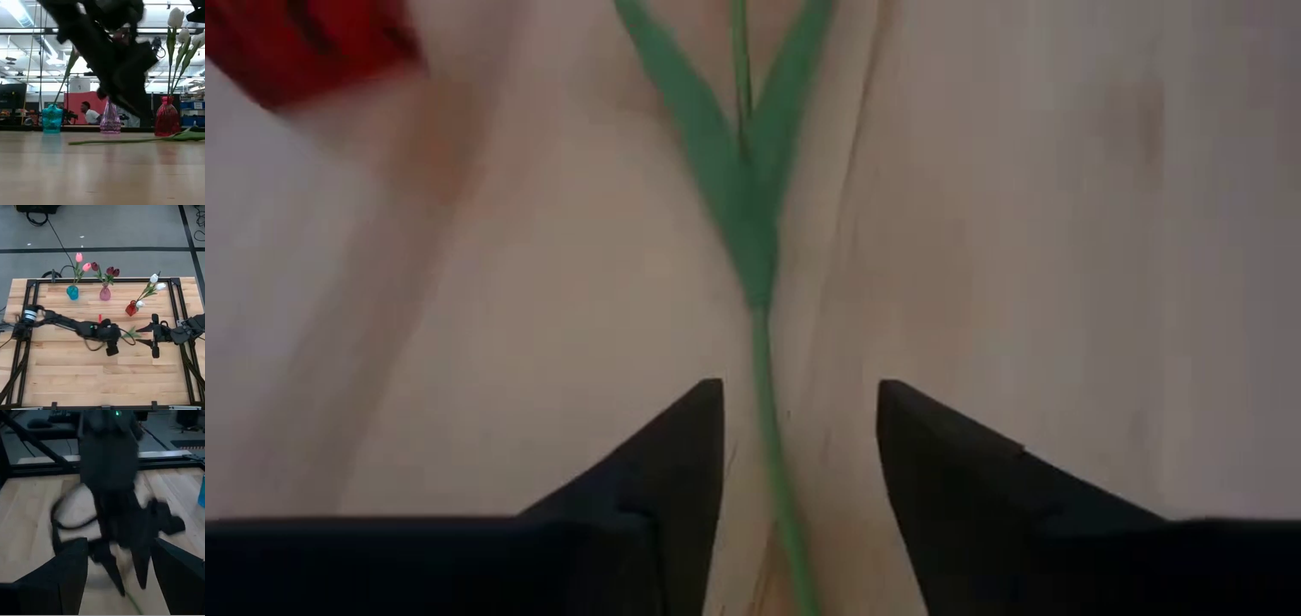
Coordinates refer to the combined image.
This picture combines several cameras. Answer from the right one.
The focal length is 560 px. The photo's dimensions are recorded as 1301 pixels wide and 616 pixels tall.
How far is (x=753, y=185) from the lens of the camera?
178mm

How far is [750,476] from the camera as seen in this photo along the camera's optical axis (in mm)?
151

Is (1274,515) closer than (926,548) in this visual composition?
No

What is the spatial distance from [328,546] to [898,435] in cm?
7.7

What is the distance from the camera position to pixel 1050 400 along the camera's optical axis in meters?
0.155

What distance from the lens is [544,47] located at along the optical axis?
0.660ft

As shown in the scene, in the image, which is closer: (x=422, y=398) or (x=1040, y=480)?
(x=1040, y=480)

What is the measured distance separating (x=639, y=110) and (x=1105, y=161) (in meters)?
0.156

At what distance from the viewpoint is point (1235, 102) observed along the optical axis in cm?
18.5

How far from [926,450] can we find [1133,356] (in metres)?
0.113

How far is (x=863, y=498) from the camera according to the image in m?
0.148

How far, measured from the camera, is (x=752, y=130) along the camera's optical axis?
0.185m

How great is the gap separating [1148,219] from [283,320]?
27.1 centimetres

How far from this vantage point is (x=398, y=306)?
6.69 inches

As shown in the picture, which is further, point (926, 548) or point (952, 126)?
point (952, 126)

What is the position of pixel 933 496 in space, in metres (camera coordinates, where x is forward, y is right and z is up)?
(0.080, 0.026, -0.027)

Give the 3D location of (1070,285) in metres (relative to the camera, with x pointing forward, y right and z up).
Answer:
(0.165, 0.094, 0.008)
